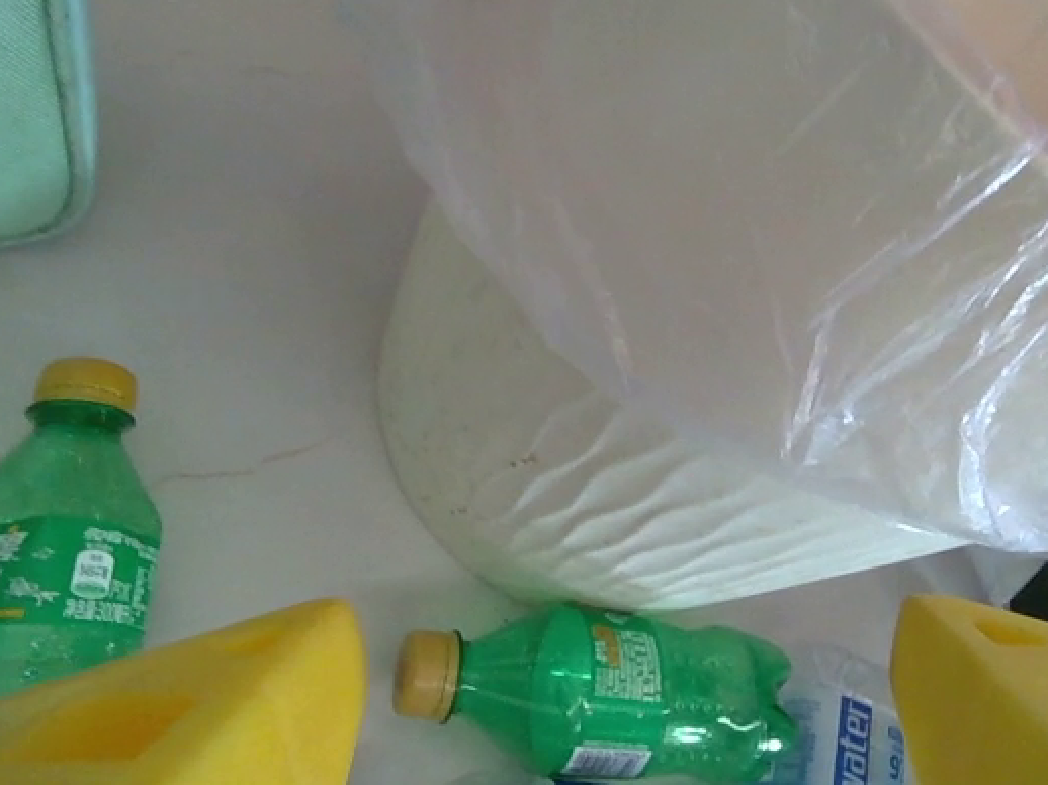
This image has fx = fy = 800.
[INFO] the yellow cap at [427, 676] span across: 2.3 cm
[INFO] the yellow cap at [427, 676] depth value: 27.9 cm
